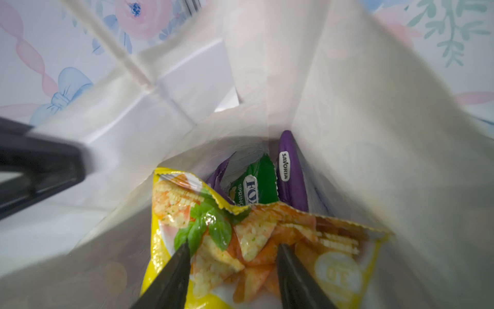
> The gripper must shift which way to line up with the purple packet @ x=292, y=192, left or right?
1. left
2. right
2.
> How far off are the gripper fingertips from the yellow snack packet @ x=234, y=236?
0.9 centimetres.
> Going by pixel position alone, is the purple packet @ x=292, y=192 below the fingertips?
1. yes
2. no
2.
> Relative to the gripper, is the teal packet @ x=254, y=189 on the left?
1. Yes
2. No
2.
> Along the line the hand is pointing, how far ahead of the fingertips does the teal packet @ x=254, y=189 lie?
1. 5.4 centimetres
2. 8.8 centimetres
1.
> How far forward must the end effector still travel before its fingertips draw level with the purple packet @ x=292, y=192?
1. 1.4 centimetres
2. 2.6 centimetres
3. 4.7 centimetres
3.
